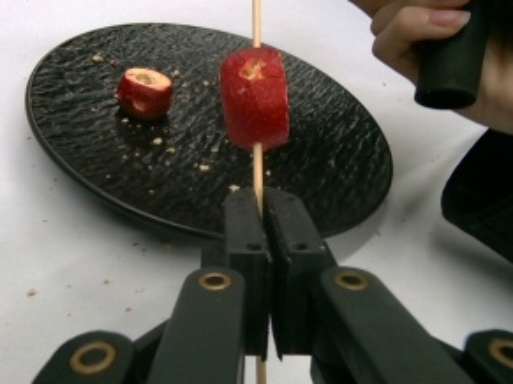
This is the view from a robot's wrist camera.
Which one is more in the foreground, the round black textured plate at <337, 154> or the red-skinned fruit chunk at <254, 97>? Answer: The red-skinned fruit chunk, I think.
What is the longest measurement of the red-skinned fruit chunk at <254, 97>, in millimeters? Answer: Probably 26 mm.
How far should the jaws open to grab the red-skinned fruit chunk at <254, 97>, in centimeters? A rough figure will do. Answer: Just about 2 cm.
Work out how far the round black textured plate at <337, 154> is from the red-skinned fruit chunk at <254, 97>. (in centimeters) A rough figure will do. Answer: The distance is about 14 cm.
